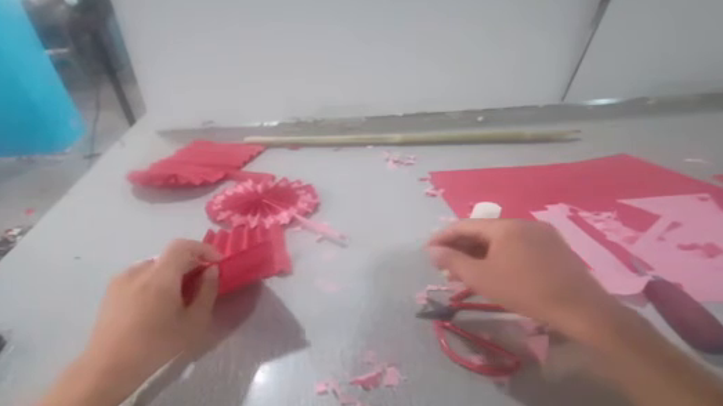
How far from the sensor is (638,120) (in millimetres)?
904

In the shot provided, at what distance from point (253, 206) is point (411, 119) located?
1.582 feet

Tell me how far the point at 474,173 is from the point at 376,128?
0.26 meters

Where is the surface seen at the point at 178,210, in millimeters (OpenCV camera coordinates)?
(-250, 11, 575)

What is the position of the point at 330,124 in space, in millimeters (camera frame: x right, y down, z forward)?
(-69, -203, 929)

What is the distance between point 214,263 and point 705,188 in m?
0.65

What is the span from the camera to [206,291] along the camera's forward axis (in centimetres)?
30.5

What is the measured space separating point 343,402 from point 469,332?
13.8 centimetres

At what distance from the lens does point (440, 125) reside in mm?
888

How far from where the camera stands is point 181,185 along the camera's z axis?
0.64 metres

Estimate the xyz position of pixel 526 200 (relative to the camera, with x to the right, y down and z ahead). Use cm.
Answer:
(20.5, 0.2, 62.7)

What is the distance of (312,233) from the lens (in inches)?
20.84

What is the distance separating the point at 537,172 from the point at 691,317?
35.8 centimetres

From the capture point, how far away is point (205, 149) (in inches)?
31.27

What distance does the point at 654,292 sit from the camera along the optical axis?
43.4cm

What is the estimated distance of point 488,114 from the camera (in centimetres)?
95.4

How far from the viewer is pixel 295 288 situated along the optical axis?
434 mm
